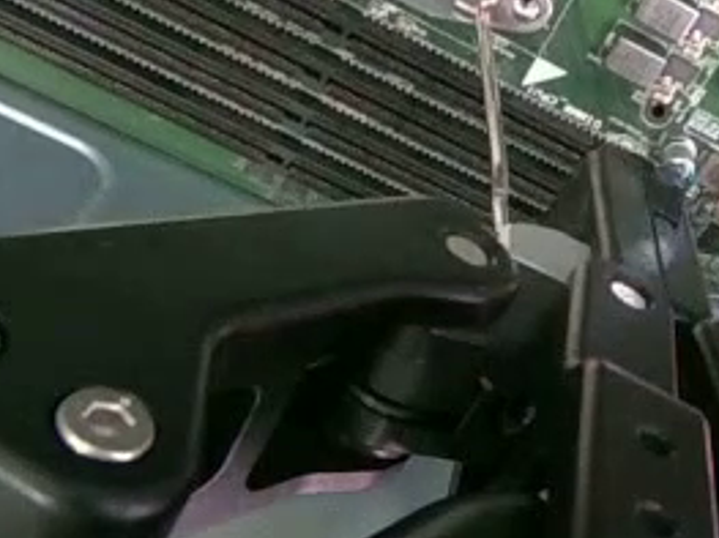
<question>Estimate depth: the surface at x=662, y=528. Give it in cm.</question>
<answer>8 centimeters</answer>
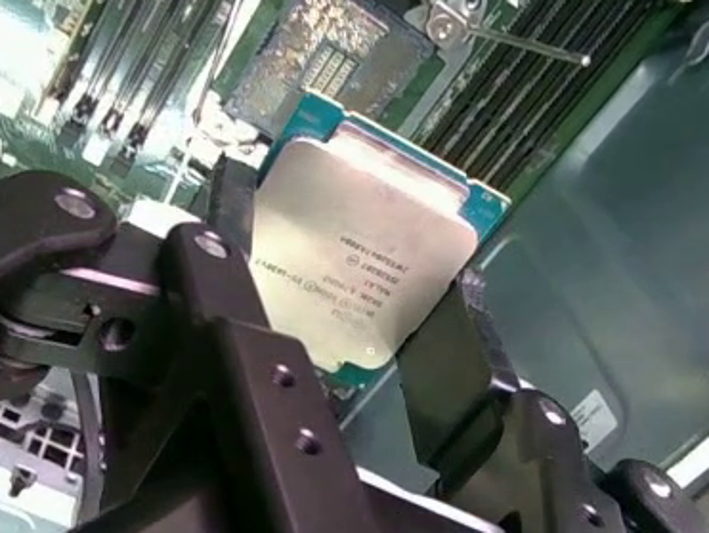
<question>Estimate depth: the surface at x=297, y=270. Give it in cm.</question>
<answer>15 centimeters</answer>
